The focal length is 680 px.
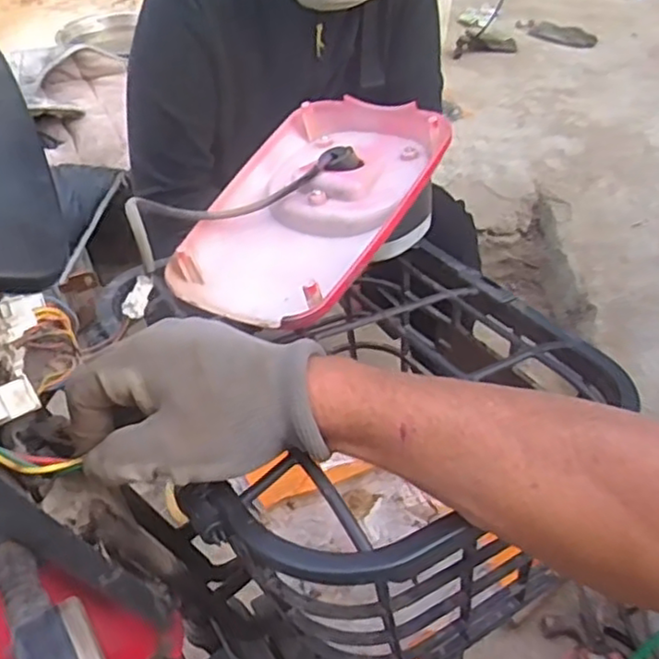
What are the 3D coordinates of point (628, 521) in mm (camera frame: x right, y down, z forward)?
(133, 85, 300)

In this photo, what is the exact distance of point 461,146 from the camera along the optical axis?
68.35 inches

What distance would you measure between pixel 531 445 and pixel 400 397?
0.212 feet

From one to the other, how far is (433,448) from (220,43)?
0.759 metres

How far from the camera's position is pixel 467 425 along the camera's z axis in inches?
12.34

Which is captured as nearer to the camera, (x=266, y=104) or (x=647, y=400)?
(x=266, y=104)

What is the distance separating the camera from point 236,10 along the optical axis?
2.897 ft

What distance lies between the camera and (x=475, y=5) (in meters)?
2.605

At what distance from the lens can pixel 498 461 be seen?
313 millimetres

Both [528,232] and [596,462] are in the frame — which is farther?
[528,232]

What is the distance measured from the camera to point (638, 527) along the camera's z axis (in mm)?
300

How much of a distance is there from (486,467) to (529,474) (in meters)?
0.019

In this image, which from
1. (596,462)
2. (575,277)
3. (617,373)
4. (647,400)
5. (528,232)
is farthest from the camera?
(528,232)

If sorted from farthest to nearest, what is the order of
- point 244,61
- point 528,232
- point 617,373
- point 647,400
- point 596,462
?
point 528,232 → point 647,400 → point 244,61 → point 617,373 → point 596,462

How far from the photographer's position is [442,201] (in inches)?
40.61

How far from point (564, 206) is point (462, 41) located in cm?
82.3

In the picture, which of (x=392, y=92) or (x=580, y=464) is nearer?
(x=580, y=464)

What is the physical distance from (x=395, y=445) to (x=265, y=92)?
72.3 centimetres

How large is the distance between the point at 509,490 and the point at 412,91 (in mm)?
794

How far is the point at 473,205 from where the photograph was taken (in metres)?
1.771

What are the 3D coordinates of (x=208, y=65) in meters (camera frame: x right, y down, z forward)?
(-0.166, -0.362, 0.927)

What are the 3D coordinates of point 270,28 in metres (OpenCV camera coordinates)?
(-0.076, -0.393, 0.883)

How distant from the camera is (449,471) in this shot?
1.055ft
